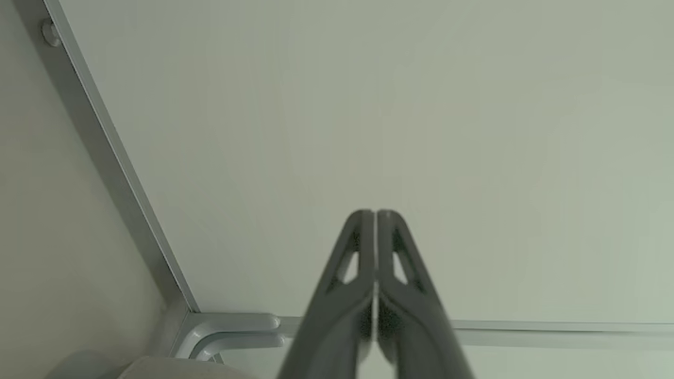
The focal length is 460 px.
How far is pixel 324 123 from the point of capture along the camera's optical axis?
63.6 cm

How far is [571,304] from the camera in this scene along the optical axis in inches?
31.13

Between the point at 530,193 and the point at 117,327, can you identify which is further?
the point at 117,327

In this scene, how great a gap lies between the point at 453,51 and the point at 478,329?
1.818ft

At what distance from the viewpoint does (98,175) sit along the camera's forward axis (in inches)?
30.15

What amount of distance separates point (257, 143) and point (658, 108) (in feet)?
1.746

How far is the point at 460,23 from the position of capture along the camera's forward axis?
52.7 centimetres

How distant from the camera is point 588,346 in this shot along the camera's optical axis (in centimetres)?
84.3

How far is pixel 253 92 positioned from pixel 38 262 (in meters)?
0.376

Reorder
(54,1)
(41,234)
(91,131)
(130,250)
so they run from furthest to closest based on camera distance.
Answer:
(130,250) > (91,131) > (41,234) > (54,1)

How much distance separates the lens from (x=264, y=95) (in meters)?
0.621

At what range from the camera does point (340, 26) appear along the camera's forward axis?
551 mm

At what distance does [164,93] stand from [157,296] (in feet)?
1.527

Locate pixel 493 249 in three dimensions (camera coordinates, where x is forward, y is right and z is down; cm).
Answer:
(73.6, 25.7, 9.7)

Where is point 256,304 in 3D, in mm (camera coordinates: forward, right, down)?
(900, -154, 225)

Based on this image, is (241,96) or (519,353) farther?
(519,353)

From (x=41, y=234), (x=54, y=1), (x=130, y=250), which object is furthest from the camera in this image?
(x=130, y=250)

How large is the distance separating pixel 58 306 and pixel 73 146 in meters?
0.238

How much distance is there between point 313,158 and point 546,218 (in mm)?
363

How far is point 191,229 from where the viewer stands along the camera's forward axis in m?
0.794

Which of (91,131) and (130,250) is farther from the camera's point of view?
(130,250)

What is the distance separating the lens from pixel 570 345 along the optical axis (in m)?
0.846

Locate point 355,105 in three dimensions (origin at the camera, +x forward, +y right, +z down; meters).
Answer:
(0.612, 0.027, -0.113)
